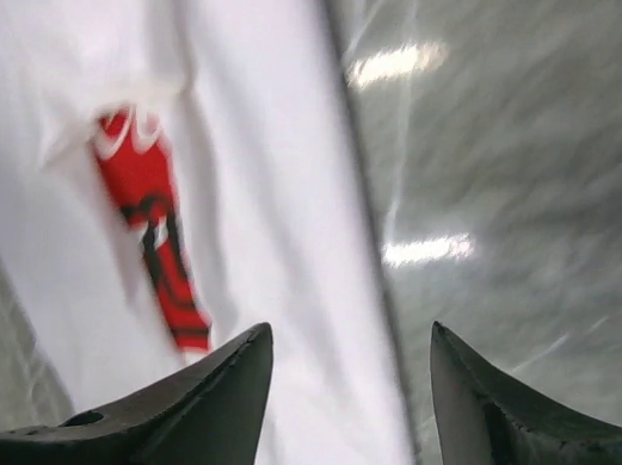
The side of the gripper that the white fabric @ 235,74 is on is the left.
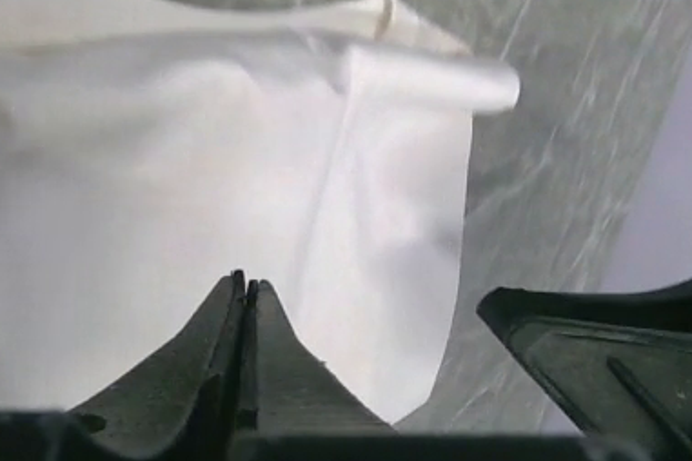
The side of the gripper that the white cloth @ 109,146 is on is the left.
